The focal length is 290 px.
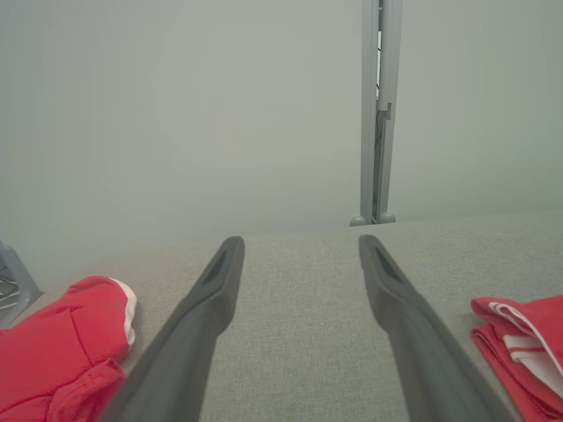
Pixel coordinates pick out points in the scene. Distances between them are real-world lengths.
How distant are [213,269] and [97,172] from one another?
737mm

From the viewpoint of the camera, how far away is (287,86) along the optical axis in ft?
1.94

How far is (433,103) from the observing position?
0.60 metres

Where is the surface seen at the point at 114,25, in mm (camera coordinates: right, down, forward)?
(-318, -354, 556)

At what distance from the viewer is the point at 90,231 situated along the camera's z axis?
0.77 m

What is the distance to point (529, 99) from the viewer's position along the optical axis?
22.63 inches

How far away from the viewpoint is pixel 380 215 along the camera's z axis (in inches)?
28.68

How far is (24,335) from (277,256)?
247 millimetres

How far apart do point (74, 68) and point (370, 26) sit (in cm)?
59.5

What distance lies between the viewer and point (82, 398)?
18.7cm

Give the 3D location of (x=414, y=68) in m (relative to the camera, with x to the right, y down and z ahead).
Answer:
(0.274, -0.295, 0.569)

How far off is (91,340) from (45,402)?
52 mm

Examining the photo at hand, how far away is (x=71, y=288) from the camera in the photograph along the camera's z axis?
1.046ft

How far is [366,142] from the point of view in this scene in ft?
2.10

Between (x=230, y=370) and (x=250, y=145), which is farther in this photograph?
(x=250, y=145)

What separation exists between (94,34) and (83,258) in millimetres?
552

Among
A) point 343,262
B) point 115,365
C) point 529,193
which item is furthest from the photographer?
point 529,193

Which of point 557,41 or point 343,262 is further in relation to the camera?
point 557,41

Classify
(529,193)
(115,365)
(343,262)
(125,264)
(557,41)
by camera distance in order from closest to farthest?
1. (115,365)
2. (343,262)
3. (125,264)
4. (557,41)
5. (529,193)

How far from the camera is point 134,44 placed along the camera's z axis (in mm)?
570

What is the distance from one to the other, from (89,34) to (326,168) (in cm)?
54.5

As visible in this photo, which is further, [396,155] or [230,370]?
[396,155]

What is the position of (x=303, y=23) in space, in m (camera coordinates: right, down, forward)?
(0.042, -0.358, 0.540)
